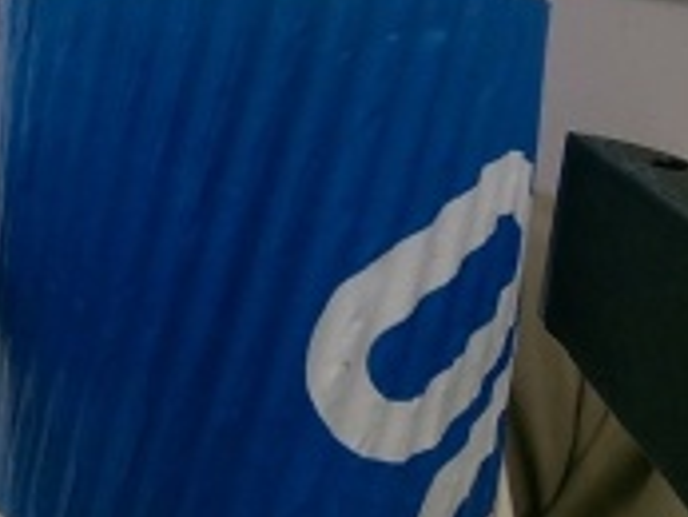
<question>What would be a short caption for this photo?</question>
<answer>Close-up beside a dark block</answer>
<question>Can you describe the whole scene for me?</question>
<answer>A blue, ridged surface with a white looping shape on it fills most of the view. To its right is a dark, angular object, with a pale wall above and a dim tan area with thin dark lines below. The picture is slightly blurry and dimly lit.</answer>
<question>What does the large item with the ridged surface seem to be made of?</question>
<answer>Possibly corrugated cardboard</answer>
<question>does the camera sit more than 0.2 m from the surface at 45,475</question>
<answer>no</answer>
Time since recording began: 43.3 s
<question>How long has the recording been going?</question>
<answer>43.3 s</answer>
<question>How much farther from the viewer is the surface at 570,77 than the surface at 359,21?</question>
<answer>The surface at 570,77 is farther by 1.060 m.</answer>
<question>The point at pixel 264,252 is how far from the camera?</question>
<answer>It's roughly 0.070 m from the lens.</answer>
<question>The surface at 153,367 — depth?</question>
<answer>The surface at 153,367 sits about 0.086 m away.</answer>
